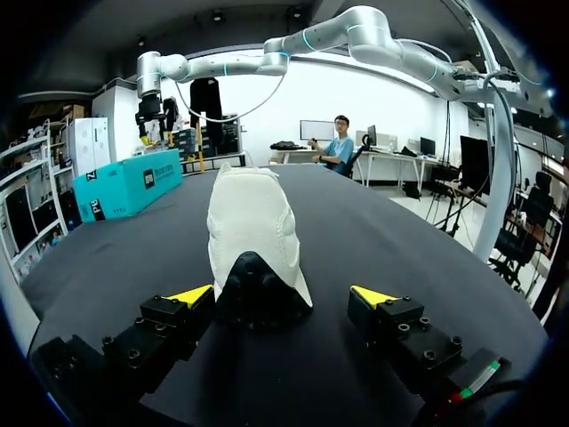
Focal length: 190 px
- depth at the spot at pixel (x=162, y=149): 2.8 m
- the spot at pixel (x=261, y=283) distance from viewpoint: 0.1 m
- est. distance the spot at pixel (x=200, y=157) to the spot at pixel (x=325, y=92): 2.4 m
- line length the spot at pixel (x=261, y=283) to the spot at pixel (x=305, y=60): 3.7 m
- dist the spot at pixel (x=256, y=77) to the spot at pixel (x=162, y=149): 2.1 m
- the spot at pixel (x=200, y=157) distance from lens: 2.1 m
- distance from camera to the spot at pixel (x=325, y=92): 2.8 m
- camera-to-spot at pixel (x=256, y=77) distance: 2.5 m
